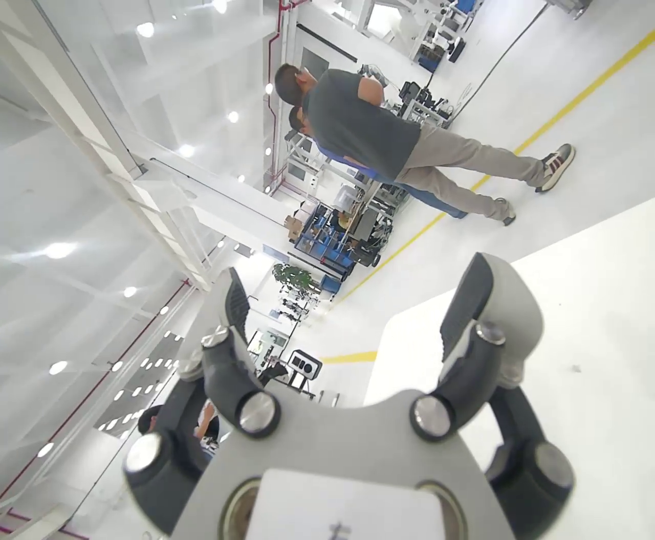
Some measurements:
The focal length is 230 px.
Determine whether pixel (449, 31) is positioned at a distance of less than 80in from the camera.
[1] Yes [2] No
2
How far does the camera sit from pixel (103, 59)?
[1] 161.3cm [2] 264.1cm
2
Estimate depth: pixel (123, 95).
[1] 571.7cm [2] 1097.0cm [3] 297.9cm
3
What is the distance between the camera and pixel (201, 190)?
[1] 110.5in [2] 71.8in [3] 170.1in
3
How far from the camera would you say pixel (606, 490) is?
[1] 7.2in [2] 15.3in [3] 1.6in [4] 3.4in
1
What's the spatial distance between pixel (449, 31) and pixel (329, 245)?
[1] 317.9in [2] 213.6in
2
